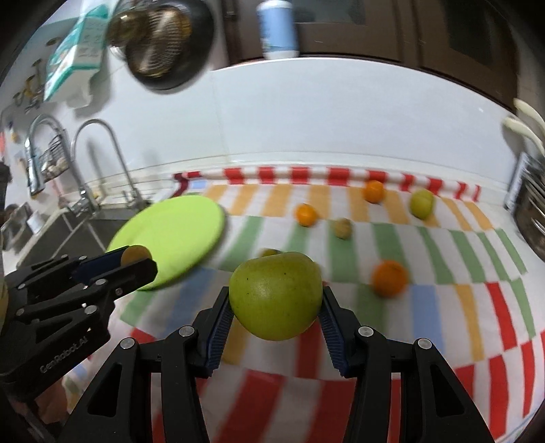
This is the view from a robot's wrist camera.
Tell me which of the striped cloth at pixel 442,306 and the large green apple at pixel 276,294 is more distant from the lens. Reply in plain English.
Between the striped cloth at pixel 442,306 and the large green apple at pixel 276,294, the one lying at greater depth is the striped cloth.

What distance is the point at 262,180 from the camera at in mm? Reply in plain English.
The z-distance from the camera to the point at 262,180 is 415 millimetres.

Between the point at 303,81 and the point at 106,156, which is further from where the shot was taken? Reply in plain English.
Comparing the point at 106,156 with the point at 303,81, the object at greater depth is the point at 106,156.

Which one is less deep in the scene, the point at 123,135 or the point at 202,228? Reply in plain English.
Of the point at 123,135 and the point at 202,228, the camera is closer to the point at 202,228.

Compute the depth of the point at 347,129 in camera coordinates. Report lengths in mm. Reply in plain English.
The distance between the lens and the point at 347,129 is 333 millimetres.

What is the distance between the camera and the point at 437,125 in mm? Reply in plain English.
The camera sees the point at 437,125 at a depth of 272 millimetres.

